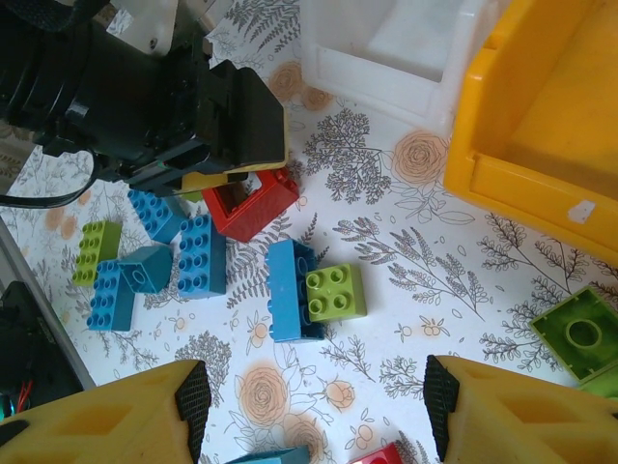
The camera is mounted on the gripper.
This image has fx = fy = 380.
Question: For pointing straight at the orange bin at (533, 157), is the needed shift up or down in the camera frame?
Answer: up

Question: Horizontal alignment with the orange bin at (533, 157) requires moving which way, left or right?
Answer: right

Question: How far does the hand have to reach forward to get level with the red block at (238, 221) in m? Just the number.
Answer: 0.182

Question: Side of the light green lego at (335, 297) with respect to the end effector: left or right?
Answer: right

